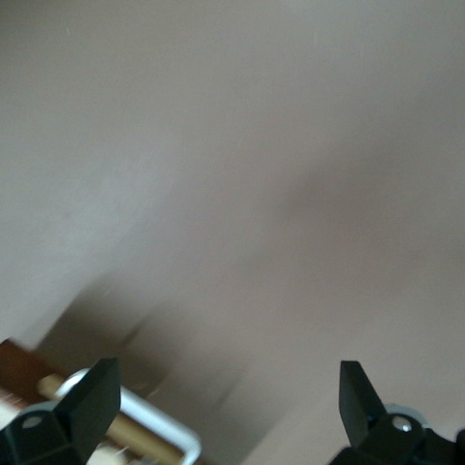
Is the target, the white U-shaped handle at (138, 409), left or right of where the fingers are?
The white U-shaped handle at (138, 409)? left.
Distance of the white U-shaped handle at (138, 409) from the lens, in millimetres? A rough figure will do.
Looks like 401 millimetres.
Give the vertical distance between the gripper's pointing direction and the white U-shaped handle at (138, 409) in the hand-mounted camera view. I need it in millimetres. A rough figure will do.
Move 156 millimetres down.
